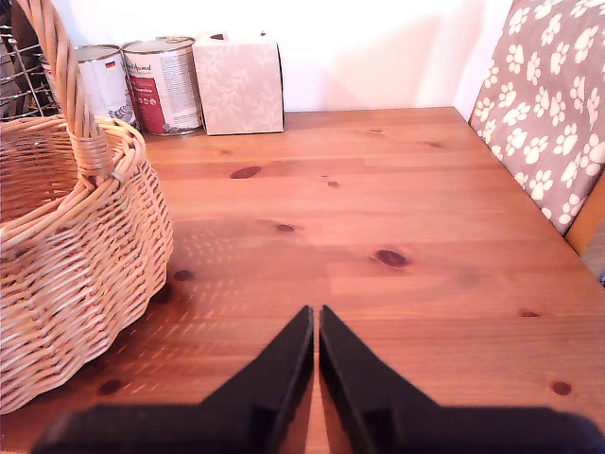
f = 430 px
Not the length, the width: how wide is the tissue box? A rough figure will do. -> To fit around the tissue box, the fingers should spread 11 cm.
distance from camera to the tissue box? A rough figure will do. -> The z-distance from the camera to the tissue box is 57 cm.
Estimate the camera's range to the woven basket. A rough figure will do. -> Looking through the camera, the woven basket is about 24 cm away.
